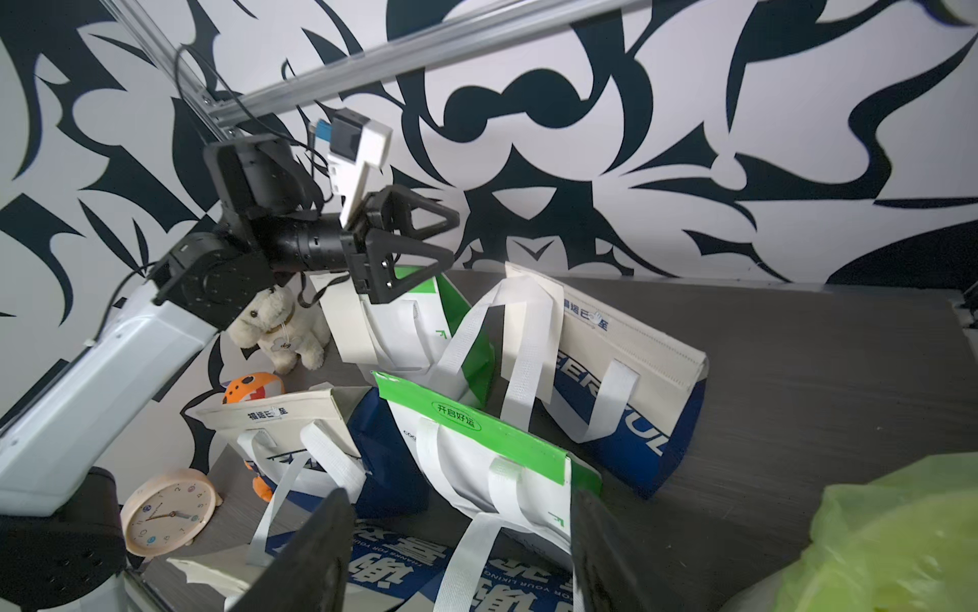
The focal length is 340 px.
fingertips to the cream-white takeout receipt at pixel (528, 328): 24.1 centimeters
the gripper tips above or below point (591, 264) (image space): below
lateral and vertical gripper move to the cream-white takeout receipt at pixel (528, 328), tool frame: 5.3 centimeters to the right; 7.4 centimeters down
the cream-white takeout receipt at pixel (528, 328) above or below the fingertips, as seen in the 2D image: above
